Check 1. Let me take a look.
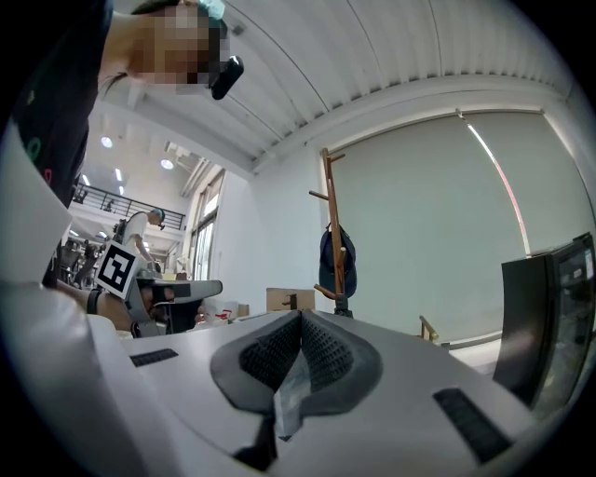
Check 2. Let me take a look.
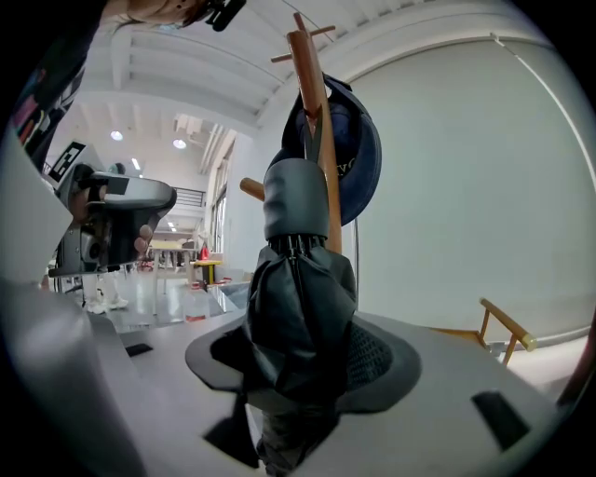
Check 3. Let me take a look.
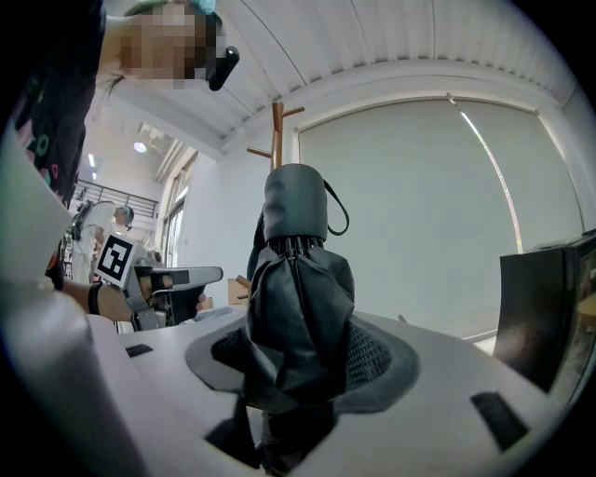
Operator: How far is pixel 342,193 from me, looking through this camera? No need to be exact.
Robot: around 112 cm
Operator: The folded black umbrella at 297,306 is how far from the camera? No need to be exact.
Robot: around 7 cm
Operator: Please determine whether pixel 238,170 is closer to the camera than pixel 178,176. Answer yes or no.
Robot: yes
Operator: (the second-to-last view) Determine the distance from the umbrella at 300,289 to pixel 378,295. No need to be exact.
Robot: around 95 cm
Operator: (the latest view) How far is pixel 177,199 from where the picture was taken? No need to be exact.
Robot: around 358 cm
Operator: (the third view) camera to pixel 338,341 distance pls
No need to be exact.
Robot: around 7 cm
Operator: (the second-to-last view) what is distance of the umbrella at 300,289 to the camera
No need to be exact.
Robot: around 7 cm
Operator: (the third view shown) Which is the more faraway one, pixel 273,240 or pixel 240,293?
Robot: pixel 240,293
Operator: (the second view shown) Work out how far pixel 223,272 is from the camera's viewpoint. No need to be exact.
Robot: around 180 cm
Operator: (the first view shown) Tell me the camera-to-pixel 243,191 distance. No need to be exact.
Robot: around 240 cm
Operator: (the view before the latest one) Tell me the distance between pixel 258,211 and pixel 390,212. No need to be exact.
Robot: around 136 cm
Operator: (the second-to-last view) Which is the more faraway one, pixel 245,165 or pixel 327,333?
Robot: pixel 245,165
